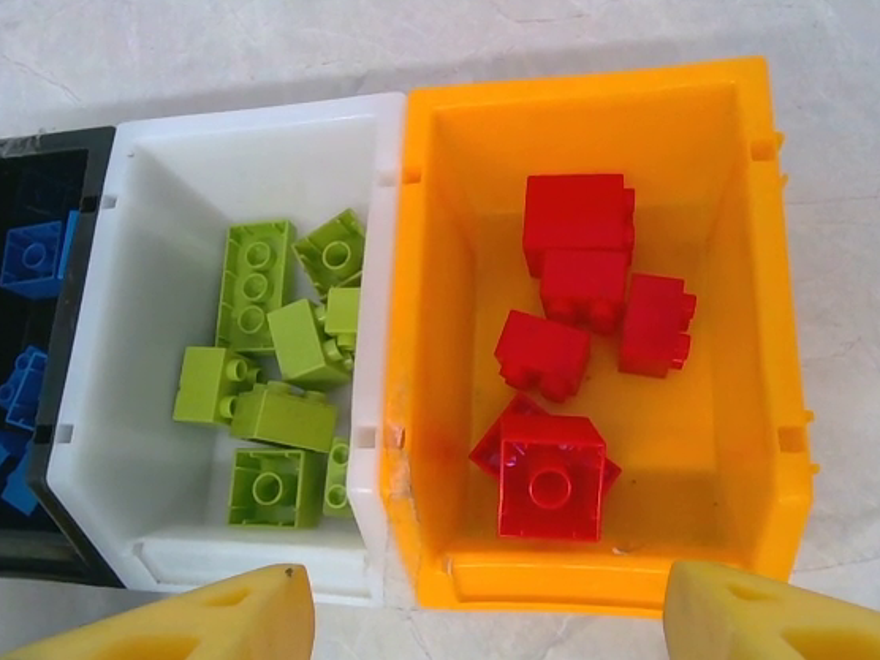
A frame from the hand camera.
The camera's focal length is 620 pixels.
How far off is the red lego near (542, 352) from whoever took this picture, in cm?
The depth is 23.1 cm.
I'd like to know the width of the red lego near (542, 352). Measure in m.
About 0.033 m across.
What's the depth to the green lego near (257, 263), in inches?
I'd say 11.6 in.
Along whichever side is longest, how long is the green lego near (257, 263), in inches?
Estimated 2.5 in.
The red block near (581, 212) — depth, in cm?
The camera is 24.2 cm from the red block near (581, 212).
